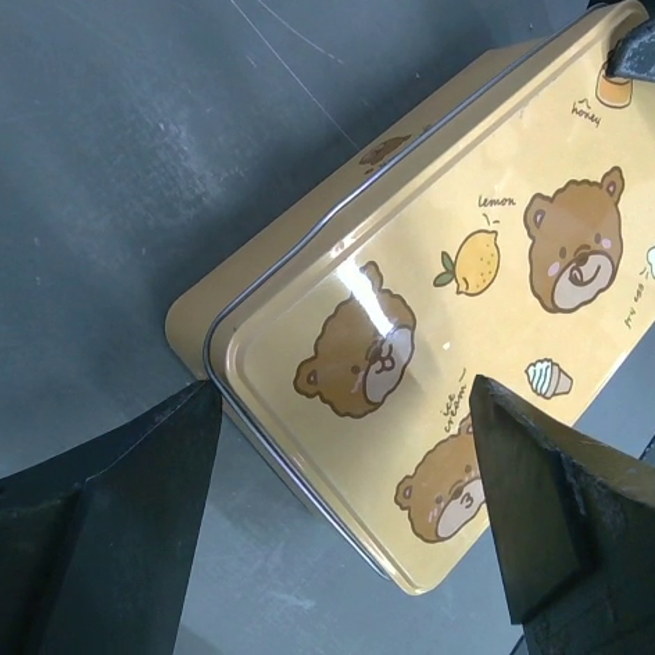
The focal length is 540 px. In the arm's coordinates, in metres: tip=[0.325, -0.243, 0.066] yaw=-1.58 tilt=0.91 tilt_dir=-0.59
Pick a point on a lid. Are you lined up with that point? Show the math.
Lid: at (519, 246)
Spot straight below the gripper: (343, 392)
Offset right in the image ≈ 0.064 m
Offset up in the image ≈ 0.040 m
Image right, in the arm's axes = (cos(yaw), sin(yaw)) = (cos(-1.58), sin(-1.58)) = (-0.009, -1.000)
Image up, in the arm's axes = (-sin(yaw), cos(yaw)) = (1.000, -0.009)
Move = offset right · image right + offset up · image up = 0.064 · (-0.009, -1.000) + 0.040 · (1.000, -0.009) = (0.039, -0.064) m
New position = tip + move = (0.325, -0.243) + (0.039, -0.064) = (0.364, -0.307) m
Length of the move = √(0.039² + (-0.064)²) = 0.075 m
Lined up (within 0.02 m)? 0.075 ≥ 0.02, so no
